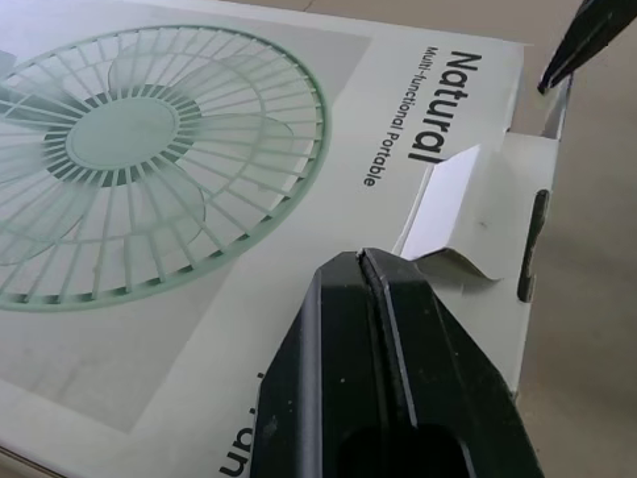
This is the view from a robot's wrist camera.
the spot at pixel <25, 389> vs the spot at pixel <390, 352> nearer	spot at pixel <390, 352>
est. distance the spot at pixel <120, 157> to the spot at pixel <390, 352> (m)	0.09
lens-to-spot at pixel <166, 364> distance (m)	0.09
